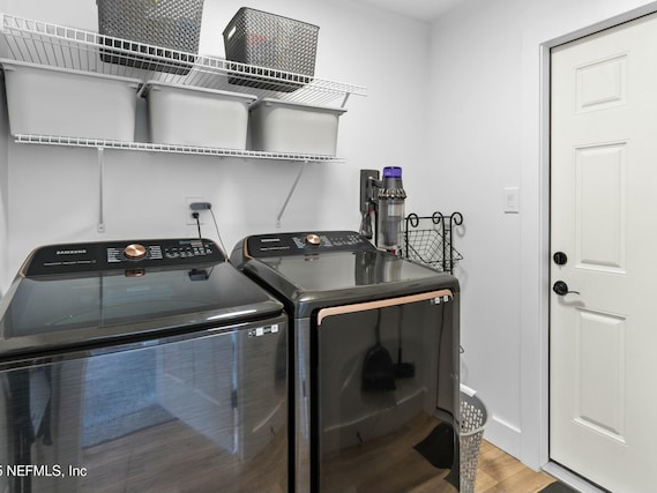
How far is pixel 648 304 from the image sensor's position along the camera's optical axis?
168 centimetres

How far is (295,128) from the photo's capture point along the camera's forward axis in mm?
1790

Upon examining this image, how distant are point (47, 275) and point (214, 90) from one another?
2.87 ft

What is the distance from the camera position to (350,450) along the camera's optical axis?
126cm

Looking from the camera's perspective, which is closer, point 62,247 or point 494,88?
point 62,247

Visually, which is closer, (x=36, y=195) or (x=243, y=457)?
(x=243, y=457)

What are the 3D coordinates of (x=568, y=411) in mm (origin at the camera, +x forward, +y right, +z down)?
(1987, 1187, 815)

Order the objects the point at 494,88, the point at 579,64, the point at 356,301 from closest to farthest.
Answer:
the point at 356,301
the point at 579,64
the point at 494,88

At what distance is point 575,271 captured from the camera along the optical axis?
194cm

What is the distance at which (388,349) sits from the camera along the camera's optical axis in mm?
1311

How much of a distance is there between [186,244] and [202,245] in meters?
0.06

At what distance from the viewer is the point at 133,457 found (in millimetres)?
917

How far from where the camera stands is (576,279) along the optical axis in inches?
76.1

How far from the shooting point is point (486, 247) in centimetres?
228

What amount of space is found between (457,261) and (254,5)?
179cm

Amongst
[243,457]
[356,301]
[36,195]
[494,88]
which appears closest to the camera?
[243,457]

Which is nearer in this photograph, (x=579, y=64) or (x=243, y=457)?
(x=243, y=457)

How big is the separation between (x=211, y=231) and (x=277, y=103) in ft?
2.18

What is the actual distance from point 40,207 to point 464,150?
213cm

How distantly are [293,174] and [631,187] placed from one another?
1.54 m

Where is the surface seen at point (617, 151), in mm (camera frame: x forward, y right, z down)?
(1751, 1258, -413)

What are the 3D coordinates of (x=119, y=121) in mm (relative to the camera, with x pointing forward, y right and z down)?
(1458, -753, -450)

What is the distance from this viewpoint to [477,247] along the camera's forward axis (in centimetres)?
234
